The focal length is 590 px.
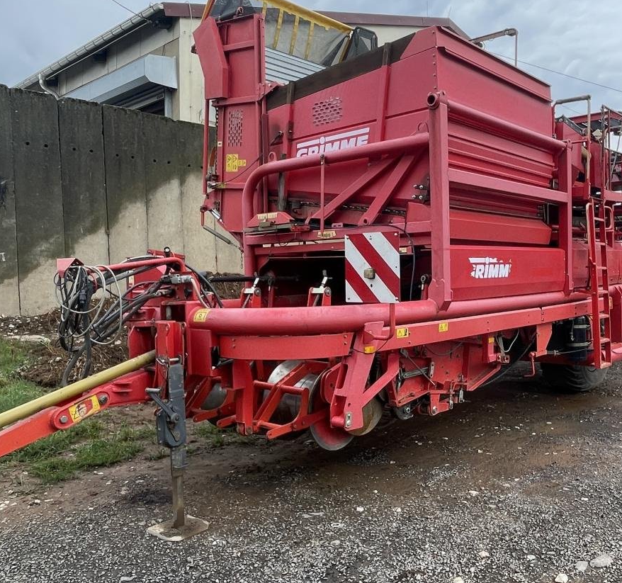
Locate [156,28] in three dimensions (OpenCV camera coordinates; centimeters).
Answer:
(-390, -662, 1432)

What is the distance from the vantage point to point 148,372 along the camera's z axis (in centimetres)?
301

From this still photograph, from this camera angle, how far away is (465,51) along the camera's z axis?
150 inches

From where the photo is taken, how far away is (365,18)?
16.5 meters

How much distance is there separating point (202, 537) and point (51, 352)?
13.1ft

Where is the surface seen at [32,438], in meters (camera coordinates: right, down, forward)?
(-1.25, 0.66, 2.57)

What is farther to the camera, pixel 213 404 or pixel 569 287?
pixel 569 287

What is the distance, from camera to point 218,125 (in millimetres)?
4869

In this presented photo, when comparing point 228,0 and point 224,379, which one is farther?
point 228,0

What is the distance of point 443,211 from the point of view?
3220 mm

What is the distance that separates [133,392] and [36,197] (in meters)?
5.33

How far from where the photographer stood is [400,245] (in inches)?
139

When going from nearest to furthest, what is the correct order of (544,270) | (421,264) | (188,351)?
(188,351) → (421,264) → (544,270)

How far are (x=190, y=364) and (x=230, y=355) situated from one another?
0.24 meters

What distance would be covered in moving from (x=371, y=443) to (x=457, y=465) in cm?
61

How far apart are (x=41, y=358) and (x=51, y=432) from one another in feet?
12.0

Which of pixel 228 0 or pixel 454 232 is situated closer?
pixel 454 232

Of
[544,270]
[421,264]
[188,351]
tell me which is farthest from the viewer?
[544,270]

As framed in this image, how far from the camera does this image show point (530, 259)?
14.1ft

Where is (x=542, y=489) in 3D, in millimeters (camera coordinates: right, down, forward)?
(1351, 1158, 3600)

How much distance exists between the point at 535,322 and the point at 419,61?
6.31 feet

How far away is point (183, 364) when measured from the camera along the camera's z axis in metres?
3.05

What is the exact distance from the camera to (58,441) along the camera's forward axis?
4226 millimetres
